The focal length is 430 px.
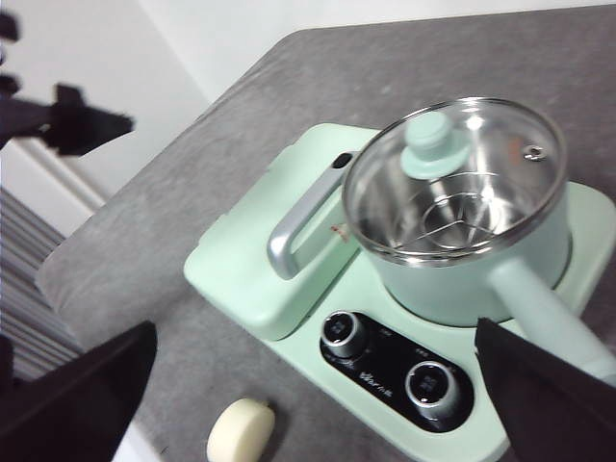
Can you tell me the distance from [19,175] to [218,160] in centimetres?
87.8

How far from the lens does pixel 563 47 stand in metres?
0.57

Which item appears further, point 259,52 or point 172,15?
point 172,15

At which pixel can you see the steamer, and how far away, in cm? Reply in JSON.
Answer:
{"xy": [462, 217], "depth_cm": 35.3}

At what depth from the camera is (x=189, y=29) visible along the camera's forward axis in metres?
1.35

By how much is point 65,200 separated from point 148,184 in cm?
73.9

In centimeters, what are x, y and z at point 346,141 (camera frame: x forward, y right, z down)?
(48.7, 3.4, -10.0)

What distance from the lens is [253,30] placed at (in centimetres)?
115.8

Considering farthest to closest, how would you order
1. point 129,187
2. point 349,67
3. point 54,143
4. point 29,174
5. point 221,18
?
1. point 29,174
2. point 221,18
3. point 129,187
4. point 349,67
5. point 54,143

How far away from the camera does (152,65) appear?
1.45 meters

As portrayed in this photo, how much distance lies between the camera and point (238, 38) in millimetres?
1221

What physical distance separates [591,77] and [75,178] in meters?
1.41

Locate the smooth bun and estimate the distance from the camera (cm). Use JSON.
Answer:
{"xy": [241, 431], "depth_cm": 36.8}

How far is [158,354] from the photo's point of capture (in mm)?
527

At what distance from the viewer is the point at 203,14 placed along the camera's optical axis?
1.25m

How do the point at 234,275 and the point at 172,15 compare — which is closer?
the point at 234,275

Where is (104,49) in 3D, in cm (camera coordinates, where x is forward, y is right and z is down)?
(133.4, -64.6, -55.2)

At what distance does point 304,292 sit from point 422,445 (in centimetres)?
15.5

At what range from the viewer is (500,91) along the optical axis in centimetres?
57.0
